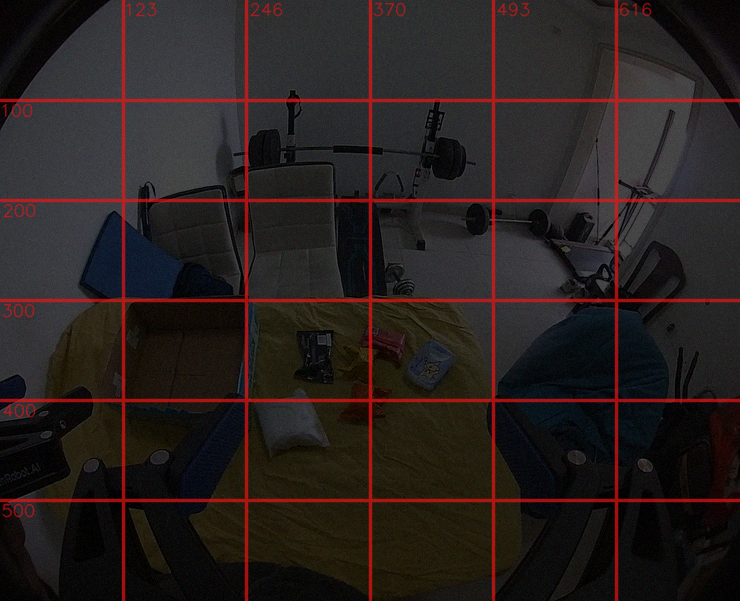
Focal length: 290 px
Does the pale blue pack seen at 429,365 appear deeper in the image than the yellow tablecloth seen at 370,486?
Yes.
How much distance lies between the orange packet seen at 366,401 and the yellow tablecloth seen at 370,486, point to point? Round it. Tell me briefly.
My estimate is 6 in.
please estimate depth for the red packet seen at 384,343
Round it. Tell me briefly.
Somewhere near 24 in.
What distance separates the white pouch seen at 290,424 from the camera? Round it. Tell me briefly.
Maybe 18 in.
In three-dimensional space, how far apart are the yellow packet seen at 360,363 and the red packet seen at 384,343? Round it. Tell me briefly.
~3 in
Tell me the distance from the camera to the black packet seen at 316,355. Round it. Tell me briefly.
Estimated at 23 in.
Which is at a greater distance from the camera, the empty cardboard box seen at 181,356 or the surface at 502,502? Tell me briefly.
That's the empty cardboard box seen at 181,356.
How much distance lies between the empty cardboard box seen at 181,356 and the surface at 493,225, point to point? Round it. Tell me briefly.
That's roughly 106 in.
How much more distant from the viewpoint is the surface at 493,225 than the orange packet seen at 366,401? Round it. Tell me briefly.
About 77 in.
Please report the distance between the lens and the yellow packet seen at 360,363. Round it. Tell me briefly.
Its depth is about 22 in.
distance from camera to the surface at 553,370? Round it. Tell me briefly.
31 in.
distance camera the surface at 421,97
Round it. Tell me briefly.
About 64 in.
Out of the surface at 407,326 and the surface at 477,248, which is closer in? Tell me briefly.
Looks like the surface at 407,326.
